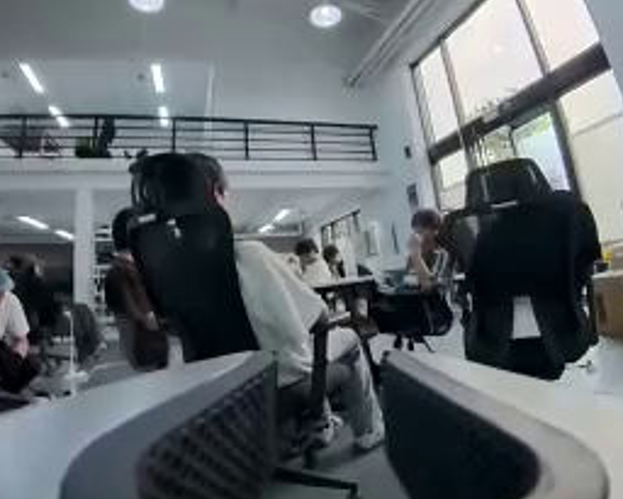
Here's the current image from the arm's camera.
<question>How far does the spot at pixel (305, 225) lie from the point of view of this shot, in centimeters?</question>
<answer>875.9 centimeters.</answer>
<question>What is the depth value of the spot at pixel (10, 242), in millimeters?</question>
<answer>6062 millimeters.</answer>
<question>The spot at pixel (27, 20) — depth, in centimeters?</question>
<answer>482.3 centimeters.</answer>
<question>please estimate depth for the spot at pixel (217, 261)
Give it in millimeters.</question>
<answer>986 millimeters.</answer>
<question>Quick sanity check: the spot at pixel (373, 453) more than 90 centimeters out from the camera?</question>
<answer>Yep.</answer>
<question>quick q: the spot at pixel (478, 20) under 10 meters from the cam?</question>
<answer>Yep.</answer>
